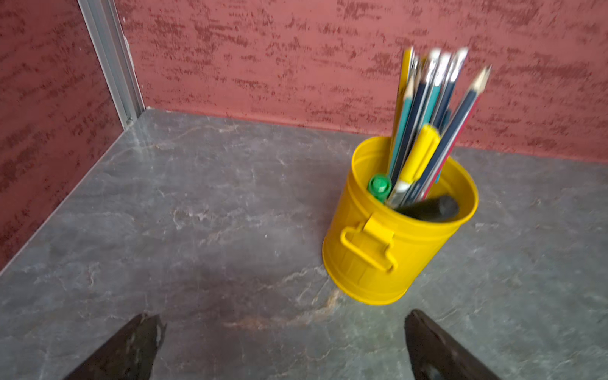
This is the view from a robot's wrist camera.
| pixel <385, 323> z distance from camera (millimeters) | 242 |
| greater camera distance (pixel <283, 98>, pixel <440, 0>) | pixel <283, 98> |
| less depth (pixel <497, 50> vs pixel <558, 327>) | pixel <558, 327> |
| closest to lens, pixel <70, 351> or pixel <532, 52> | pixel <70, 351> |
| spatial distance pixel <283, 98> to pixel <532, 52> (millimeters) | 364 |
